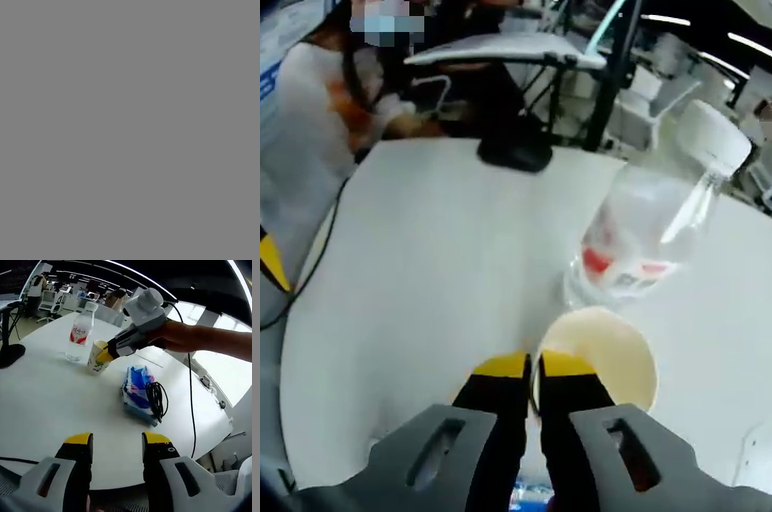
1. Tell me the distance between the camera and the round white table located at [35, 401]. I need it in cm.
Around 15.4 centimeters.
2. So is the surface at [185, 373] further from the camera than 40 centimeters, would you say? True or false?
True.
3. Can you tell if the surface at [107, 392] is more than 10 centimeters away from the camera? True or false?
True.
